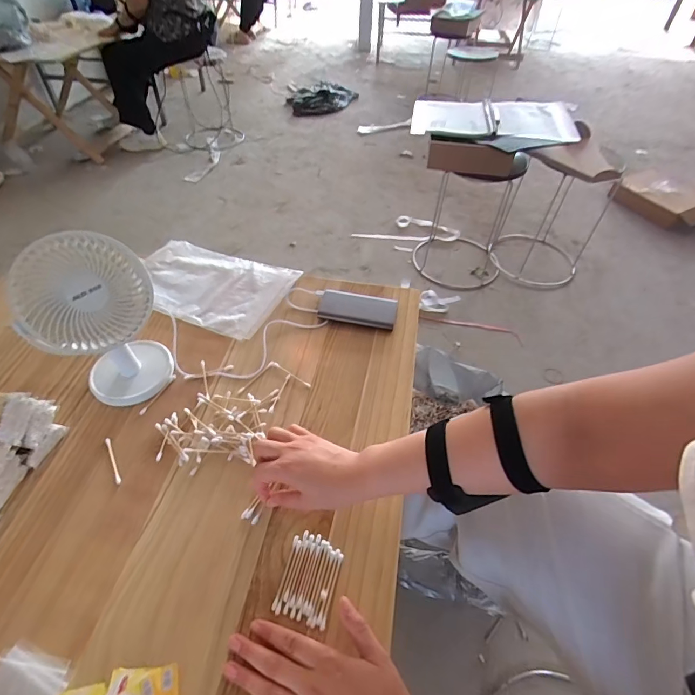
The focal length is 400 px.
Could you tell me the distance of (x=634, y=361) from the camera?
4.415 feet

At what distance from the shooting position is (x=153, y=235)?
1.67 m

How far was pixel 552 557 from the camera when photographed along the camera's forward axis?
44.1 centimetres

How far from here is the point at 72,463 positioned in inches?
19.96

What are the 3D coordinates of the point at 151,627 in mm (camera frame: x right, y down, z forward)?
(-193, 276, 394)

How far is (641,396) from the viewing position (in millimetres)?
272

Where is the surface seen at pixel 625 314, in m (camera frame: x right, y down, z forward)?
(1.005, -0.120, 1.446)

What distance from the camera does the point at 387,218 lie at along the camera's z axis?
1906mm

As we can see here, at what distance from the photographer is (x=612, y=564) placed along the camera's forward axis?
1.376 ft

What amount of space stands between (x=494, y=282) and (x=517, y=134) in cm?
53.5

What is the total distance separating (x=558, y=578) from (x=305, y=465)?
0.30m

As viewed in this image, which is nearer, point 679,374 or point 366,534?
point 679,374

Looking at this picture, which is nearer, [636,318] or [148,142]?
[636,318]

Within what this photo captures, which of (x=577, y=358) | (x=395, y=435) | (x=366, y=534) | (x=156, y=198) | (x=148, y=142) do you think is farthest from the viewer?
(x=148, y=142)

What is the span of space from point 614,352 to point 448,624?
102.4 cm

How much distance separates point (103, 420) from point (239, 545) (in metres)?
0.27

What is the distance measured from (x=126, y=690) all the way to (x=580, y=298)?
1.64 metres

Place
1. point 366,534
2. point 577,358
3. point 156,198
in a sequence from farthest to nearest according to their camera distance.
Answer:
1. point 156,198
2. point 577,358
3. point 366,534

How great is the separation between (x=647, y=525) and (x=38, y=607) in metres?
0.63

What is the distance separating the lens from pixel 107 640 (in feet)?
1.26

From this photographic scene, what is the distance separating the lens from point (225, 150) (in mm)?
2475

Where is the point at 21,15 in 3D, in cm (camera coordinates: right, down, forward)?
(-154.2, -157.0, 189.1)

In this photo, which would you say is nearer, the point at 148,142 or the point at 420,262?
the point at 420,262
